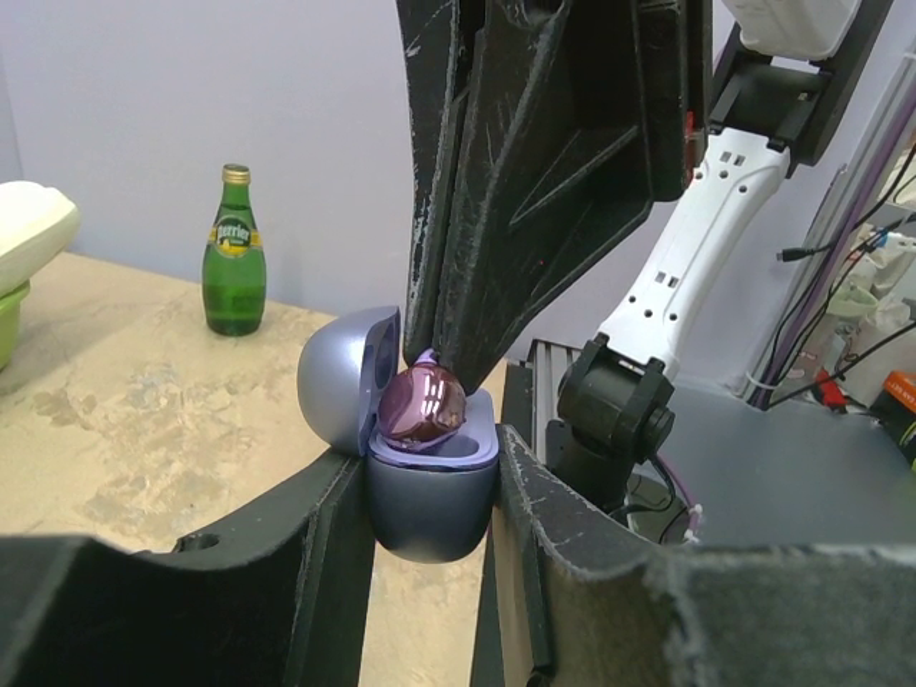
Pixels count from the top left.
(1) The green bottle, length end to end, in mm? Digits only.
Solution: 189
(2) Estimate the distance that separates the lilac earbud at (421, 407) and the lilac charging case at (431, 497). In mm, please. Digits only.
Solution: 18
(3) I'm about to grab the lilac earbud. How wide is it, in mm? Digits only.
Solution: 19
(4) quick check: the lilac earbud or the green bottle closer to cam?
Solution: lilac earbud
